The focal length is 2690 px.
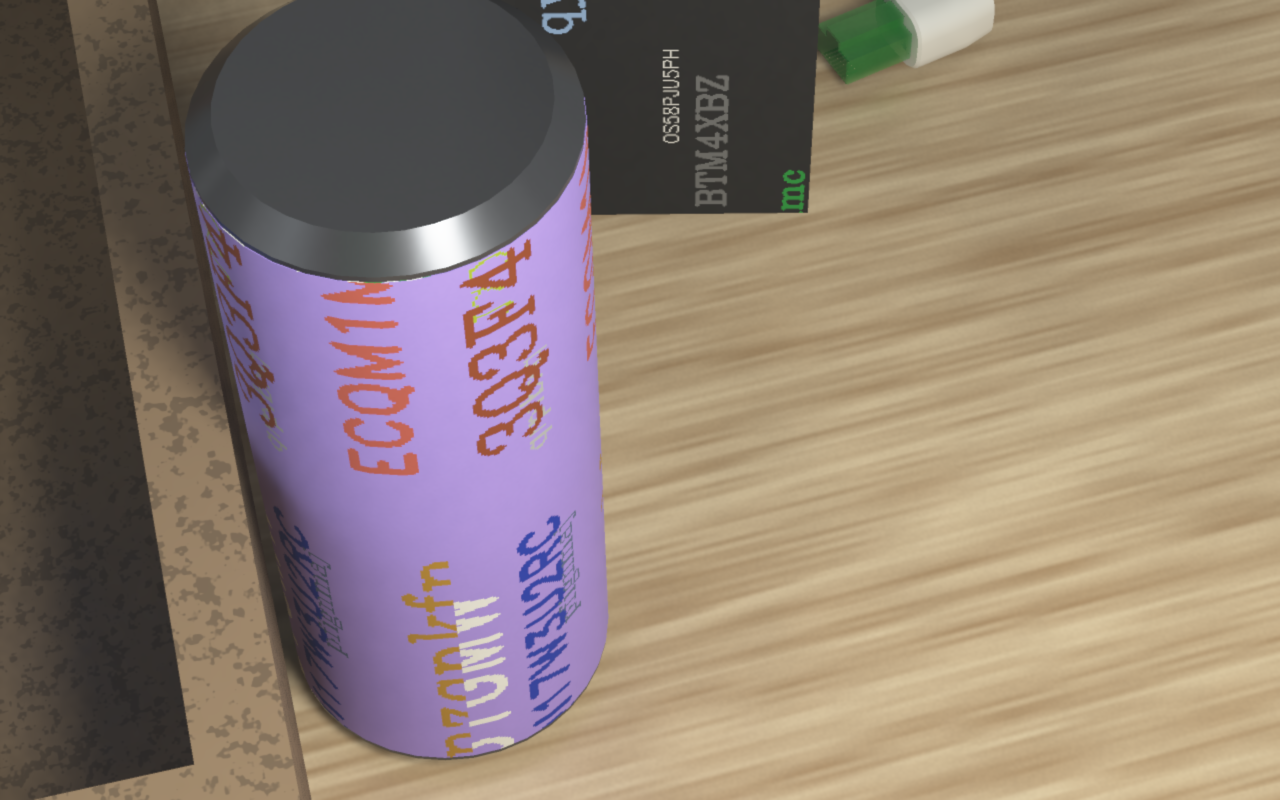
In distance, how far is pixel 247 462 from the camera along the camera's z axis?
48.2 cm

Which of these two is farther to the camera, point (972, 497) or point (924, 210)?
point (924, 210)

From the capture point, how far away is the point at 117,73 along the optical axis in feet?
1.430

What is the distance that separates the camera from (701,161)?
50.1cm

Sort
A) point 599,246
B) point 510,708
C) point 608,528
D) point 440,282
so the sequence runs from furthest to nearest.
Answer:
point 599,246, point 608,528, point 510,708, point 440,282

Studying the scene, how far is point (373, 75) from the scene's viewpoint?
0.354 meters

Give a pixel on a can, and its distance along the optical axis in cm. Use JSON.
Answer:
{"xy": [415, 356], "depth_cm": 35.3}

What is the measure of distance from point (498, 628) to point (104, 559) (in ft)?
0.295

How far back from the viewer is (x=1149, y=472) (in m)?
0.478

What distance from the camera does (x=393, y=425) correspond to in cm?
36.5

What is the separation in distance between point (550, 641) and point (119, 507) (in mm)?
93

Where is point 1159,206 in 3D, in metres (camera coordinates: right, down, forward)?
(0.099, -0.037, 0.514)

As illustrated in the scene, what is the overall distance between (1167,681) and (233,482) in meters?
0.165

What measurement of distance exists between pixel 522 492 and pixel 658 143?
0.127 meters

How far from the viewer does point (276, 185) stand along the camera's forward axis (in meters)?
0.343

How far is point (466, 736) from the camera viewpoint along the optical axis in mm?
435

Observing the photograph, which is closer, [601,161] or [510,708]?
[510,708]

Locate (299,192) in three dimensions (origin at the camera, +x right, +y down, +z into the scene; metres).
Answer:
(-0.043, -0.026, 0.342)
